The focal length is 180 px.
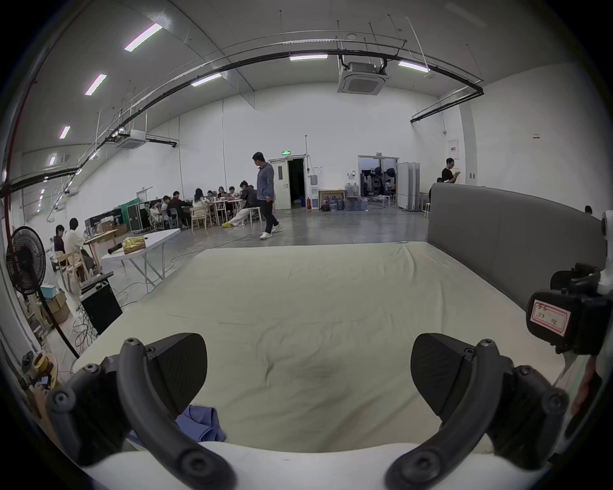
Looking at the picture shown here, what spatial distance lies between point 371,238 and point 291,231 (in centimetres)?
174.9

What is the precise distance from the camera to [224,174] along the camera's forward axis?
6696 millimetres

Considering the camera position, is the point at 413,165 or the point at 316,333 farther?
the point at 413,165

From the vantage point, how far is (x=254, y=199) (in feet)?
15.76

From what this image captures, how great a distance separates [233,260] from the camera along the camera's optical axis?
48.54 inches

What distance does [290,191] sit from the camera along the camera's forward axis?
7.23 meters

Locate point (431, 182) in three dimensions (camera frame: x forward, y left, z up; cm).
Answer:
(629.4, -532.4, 269.6)

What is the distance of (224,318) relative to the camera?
2.128 ft

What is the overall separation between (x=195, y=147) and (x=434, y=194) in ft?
28.76

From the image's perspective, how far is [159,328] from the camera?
548 mm

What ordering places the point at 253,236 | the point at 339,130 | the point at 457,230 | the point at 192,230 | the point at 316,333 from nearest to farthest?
the point at 316,333 → the point at 457,230 → the point at 253,236 → the point at 192,230 → the point at 339,130

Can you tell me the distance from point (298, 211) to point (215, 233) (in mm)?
3277

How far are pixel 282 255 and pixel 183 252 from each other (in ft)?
9.42

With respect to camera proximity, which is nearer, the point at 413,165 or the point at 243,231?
the point at 243,231

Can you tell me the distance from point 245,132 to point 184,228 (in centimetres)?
438.7

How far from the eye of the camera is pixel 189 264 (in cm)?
118.5

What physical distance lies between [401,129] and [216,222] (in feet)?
25.45

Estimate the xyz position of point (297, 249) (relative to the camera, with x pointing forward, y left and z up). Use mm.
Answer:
(1392, 70, -28)

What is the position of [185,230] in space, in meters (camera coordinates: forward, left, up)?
(4.979, 3.856, 0.474)

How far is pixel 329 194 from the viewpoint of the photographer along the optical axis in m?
6.48

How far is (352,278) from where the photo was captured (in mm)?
915

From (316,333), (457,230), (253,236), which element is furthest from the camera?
(253,236)
